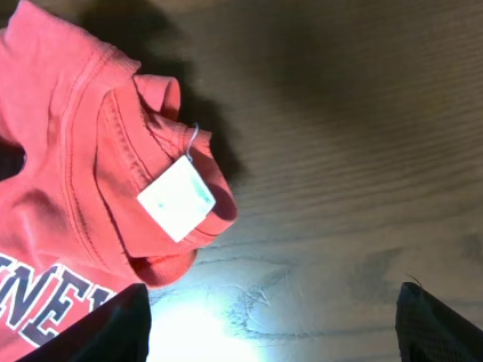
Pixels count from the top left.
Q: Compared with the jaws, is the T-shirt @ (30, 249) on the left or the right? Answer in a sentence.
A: In the photo, the T-shirt is found to the left of the gripper.
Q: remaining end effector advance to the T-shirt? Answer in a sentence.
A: Along where the gripper points, the separation between its tips and the T-shirt is 8.9cm.
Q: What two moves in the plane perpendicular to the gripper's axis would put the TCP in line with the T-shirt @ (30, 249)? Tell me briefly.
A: Move 12.9cm left and 4.5cm down.
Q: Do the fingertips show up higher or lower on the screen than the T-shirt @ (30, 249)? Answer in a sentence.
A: The fingertips are lower in the picture.
